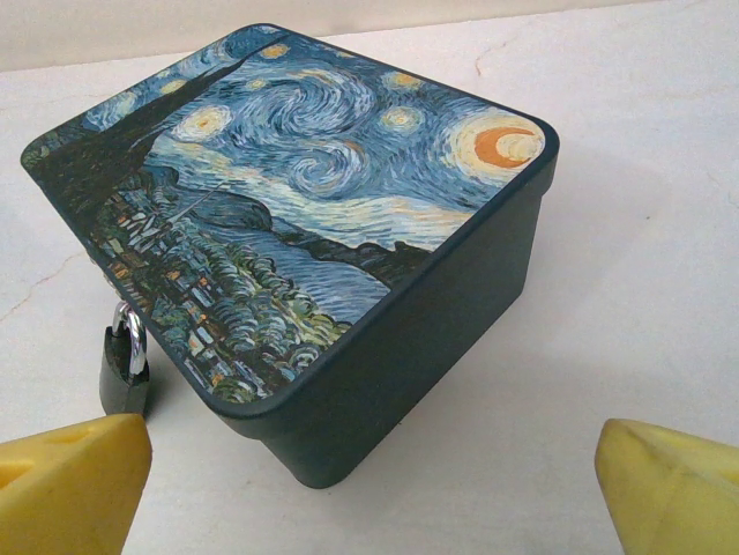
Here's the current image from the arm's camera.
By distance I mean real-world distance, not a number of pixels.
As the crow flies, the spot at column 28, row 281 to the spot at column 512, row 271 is 24.9 cm.
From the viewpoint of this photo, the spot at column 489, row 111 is 14.9 cm away.
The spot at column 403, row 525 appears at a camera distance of 14.4 cm.
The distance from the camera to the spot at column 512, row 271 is 16.3 cm.
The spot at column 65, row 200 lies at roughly 15.5 cm from the camera.
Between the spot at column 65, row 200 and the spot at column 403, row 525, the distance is 15.7 cm.
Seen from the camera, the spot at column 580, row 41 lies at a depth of 31.2 cm.
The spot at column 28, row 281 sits 24.4 cm from the camera.
